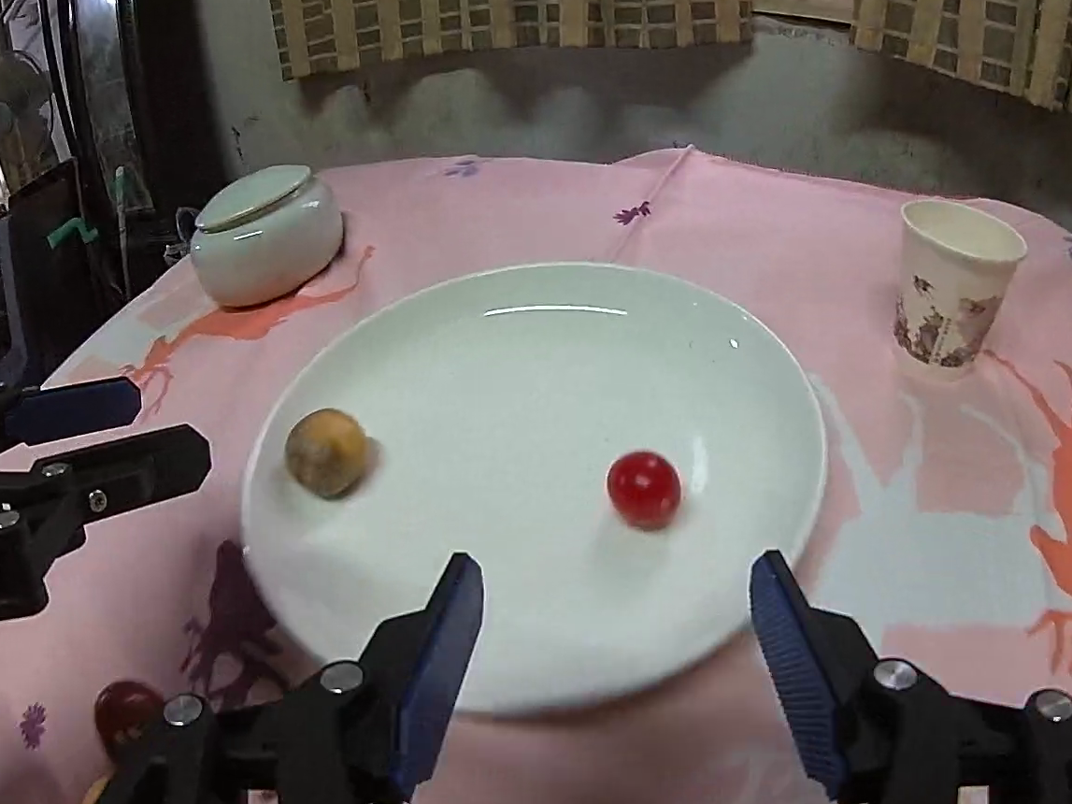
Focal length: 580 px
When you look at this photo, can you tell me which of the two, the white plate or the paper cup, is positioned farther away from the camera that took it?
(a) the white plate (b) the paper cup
(a)
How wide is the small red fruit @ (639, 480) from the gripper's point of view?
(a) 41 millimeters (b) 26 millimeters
(b)
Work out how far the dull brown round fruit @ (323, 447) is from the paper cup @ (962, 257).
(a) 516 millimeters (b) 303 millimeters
(b)
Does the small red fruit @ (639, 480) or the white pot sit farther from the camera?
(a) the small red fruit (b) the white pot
(b)
